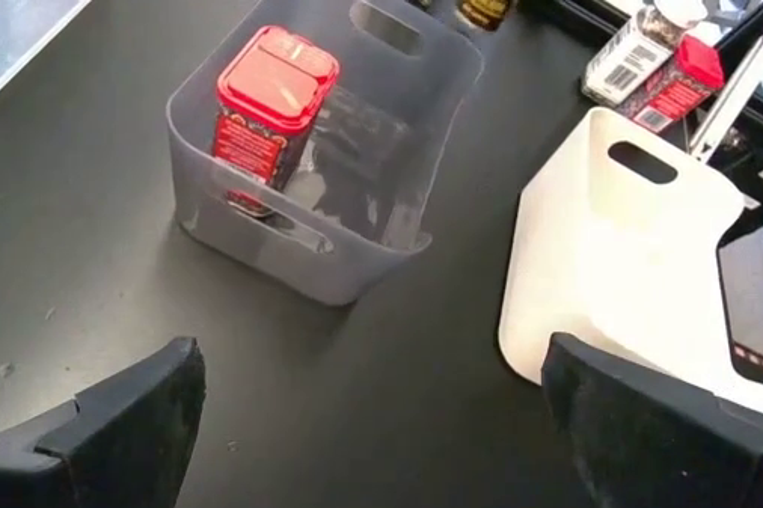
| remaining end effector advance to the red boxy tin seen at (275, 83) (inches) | 6.2 |
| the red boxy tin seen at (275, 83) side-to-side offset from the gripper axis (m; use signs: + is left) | 0.037 |
